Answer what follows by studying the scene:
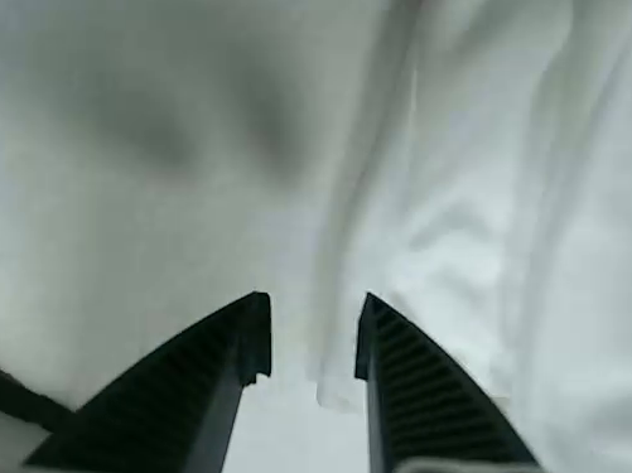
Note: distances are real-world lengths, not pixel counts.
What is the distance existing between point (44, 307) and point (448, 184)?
11.8 cm

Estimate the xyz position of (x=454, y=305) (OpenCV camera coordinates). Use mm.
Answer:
(40, 20, 168)

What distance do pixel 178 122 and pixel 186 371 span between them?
6.4cm

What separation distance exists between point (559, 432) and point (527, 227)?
7.8 centimetres

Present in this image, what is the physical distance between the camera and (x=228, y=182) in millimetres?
147

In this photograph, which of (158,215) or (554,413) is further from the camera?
(554,413)

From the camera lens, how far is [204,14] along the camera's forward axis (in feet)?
0.417

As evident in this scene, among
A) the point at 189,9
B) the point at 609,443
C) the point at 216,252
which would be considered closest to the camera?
the point at 189,9

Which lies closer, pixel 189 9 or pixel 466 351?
pixel 189 9

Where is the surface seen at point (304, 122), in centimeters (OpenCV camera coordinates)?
(-0.3, -2.8, 14.0)

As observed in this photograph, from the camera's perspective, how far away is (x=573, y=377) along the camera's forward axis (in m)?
0.181

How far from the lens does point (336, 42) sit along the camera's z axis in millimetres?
131

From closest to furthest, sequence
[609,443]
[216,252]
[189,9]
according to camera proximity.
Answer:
[189,9] → [216,252] → [609,443]

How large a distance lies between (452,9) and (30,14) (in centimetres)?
9.4

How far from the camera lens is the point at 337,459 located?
19.7 cm

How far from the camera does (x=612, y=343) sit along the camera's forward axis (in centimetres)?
17.5

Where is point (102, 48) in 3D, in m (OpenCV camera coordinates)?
(-0.049, -0.043, 0.129)

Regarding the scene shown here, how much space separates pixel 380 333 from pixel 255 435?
92 millimetres

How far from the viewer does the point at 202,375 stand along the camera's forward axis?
103 mm

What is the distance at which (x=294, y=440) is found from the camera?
192 mm

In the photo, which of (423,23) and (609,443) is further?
(609,443)

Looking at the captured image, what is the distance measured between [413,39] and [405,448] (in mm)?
89

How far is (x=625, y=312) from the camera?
0.170 meters
